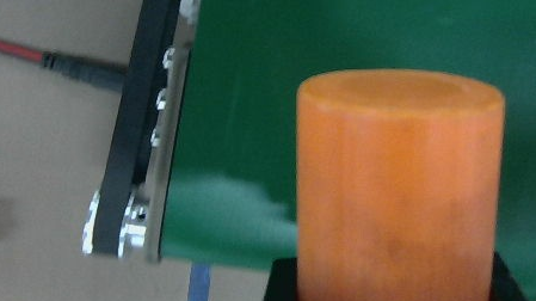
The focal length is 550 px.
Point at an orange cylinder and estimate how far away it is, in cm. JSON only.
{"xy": [400, 146], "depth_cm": 10.8}
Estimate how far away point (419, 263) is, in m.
0.112
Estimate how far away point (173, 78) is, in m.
0.193
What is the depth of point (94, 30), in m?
0.257
